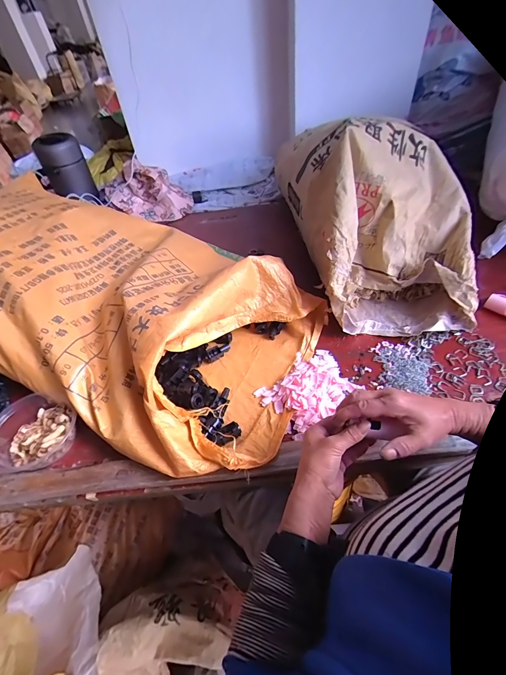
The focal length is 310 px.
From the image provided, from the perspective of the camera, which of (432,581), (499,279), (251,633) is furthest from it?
(499,279)

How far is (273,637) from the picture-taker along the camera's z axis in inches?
10.34

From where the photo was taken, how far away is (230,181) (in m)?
1.200

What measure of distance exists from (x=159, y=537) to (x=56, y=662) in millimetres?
287

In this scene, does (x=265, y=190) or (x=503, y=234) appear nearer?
(x=503, y=234)

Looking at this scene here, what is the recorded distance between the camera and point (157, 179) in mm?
1008

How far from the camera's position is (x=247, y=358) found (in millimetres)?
624

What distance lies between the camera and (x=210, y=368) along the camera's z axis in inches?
24.09

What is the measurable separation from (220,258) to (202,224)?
31.0cm

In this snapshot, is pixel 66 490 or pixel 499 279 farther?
pixel 499 279

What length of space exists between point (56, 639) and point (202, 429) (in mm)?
628

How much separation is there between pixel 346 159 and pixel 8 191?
0.811m

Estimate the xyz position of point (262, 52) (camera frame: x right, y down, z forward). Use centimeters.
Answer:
(3.7, -104.3, 112.3)

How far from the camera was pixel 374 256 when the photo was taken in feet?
2.180

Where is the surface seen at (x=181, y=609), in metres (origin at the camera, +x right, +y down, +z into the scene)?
(-0.141, 0.533, 0.601)

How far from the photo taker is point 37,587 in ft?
2.312

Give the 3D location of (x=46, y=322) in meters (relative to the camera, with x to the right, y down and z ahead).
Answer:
(-0.357, -0.026, 0.531)

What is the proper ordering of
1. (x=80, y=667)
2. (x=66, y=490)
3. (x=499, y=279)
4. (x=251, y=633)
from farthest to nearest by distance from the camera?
(x=499, y=279), (x=80, y=667), (x=66, y=490), (x=251, y=633)

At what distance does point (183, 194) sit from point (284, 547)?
3.741ft

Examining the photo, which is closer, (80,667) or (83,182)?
(80,667)

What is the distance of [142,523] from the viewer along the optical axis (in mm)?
859

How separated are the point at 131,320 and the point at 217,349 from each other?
18.5 cm

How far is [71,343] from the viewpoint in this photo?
0.523 m
